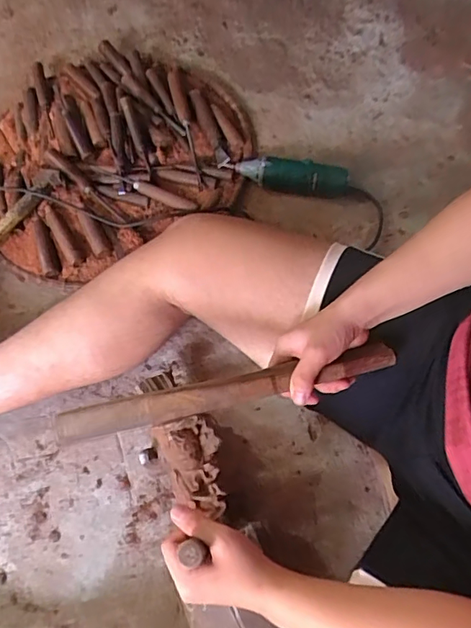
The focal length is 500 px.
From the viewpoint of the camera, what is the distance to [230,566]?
0.453 m

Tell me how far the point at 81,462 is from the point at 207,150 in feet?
1.835

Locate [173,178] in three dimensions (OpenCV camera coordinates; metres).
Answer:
(-0.108, -0.235, 0.863)

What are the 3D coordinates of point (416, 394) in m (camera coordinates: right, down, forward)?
(0.188, 0.083, 0.517)

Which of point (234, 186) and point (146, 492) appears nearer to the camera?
point (146, 492)

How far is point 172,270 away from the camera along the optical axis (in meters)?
0.640

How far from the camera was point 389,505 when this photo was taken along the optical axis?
64.4cm

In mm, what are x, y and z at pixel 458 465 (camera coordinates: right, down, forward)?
(198, 134, 442)

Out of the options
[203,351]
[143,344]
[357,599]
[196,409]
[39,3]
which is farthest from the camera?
[39,3]

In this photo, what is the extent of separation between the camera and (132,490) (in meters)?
0.687

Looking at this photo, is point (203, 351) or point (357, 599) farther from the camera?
point (203, 351)

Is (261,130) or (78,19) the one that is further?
(78,19)

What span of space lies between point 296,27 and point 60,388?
0.810 metres

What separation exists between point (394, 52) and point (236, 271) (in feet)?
2.006

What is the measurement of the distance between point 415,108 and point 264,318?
1.775 ft

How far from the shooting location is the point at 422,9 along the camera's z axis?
93.7 centimetres

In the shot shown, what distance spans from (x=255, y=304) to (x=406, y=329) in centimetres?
17.4

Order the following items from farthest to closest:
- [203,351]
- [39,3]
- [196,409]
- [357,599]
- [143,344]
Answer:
[39,3] > [203,351] > [143,344] > [196,409] > [357,599]

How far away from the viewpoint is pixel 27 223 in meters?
0.850

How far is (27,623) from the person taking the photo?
63.6cm

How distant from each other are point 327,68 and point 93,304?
2.101ft

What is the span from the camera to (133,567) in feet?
2.134

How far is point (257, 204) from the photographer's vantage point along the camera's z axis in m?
0.845
